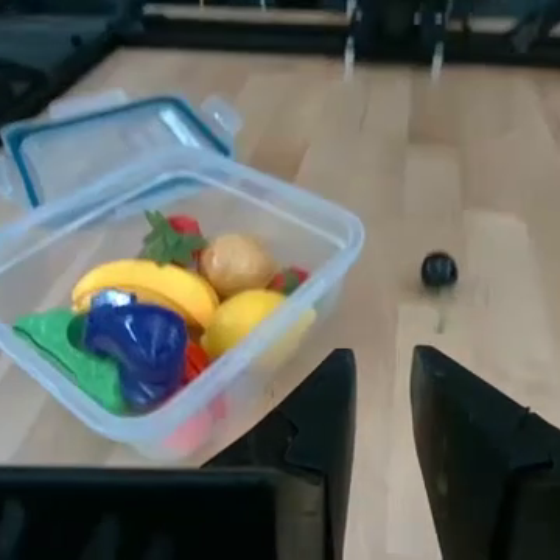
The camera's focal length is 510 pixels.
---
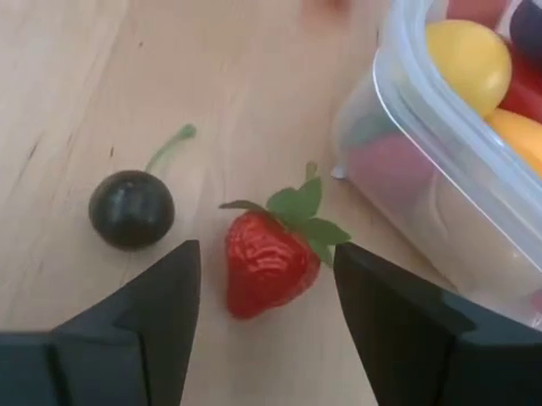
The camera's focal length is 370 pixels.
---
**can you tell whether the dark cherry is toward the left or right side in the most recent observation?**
left

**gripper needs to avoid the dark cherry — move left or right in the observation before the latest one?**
left

